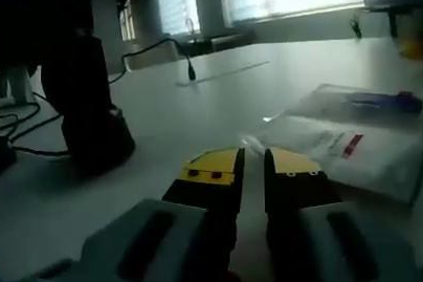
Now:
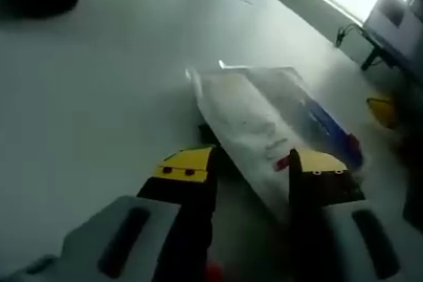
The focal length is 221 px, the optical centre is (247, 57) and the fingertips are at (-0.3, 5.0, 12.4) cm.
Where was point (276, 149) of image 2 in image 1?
[337, 144]
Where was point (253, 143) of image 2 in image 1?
[318, 151]
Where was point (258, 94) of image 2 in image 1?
[305, 120]
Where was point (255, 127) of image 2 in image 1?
[314, 141]
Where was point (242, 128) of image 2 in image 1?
[304, 148]
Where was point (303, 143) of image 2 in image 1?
[357, 127]
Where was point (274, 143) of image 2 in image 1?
[334, 141]
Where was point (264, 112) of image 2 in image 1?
[316, 128]
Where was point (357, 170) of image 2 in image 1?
[417, 115]
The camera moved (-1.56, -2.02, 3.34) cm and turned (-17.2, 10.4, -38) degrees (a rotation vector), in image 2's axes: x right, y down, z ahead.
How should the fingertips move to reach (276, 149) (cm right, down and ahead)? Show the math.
Match in image 1: (337, 144)
Lens distortion: too large to triangulate
Depth by eye ≈ 13.9 cm
Right of the camera ≈ 2.0 cm
Down from the camera ≈ 6.2 cm
From the fingertips = (right, down, depth) - fingertips = (2.0, 6.2, 13.9) - (-0.3, 5.0, 12.4) = (2.3, 1.2, 1.5) cm
Between the fingers? maybe
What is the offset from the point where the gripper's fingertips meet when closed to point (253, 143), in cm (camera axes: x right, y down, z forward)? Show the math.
Match in image 1: (318, 151)
Lens distortion: too large to triangulate
Depth by eye ≈ 13.8 cm
Right of the camera ≈ 0.4 cm
Down from the camera ≈ 5.7 cm
From the fingertips = (right, down, depth) - fingertips = (0.4, 5.7, 13.8) - (-0.3, 5.0, 12.4) = (0.7, 0.7, 1.4) cm
Between the fingers? maybe
